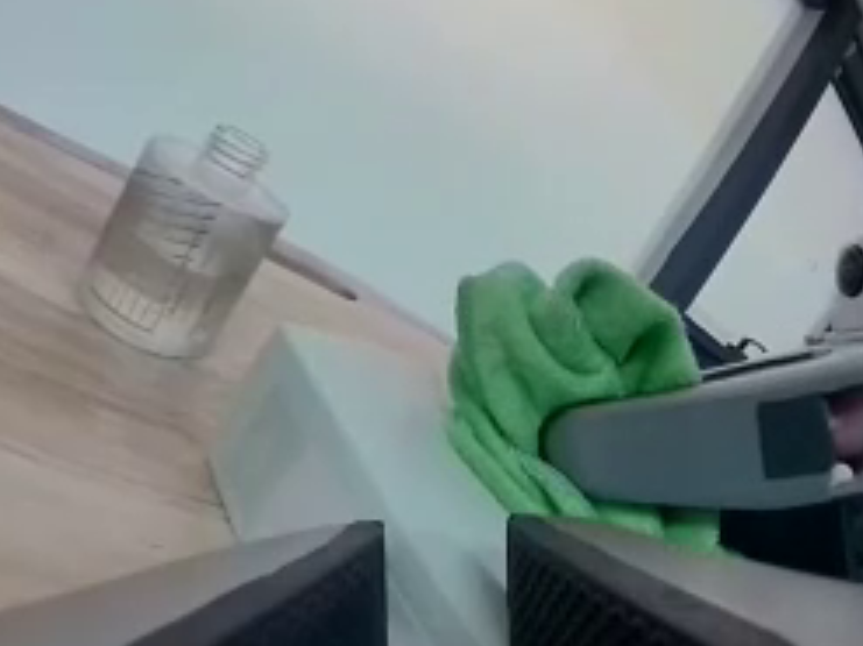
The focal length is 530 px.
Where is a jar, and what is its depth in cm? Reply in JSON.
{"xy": [186, 239], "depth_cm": 18.7}
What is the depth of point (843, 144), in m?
1.150
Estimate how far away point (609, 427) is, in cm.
13.5
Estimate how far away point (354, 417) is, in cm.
13.5
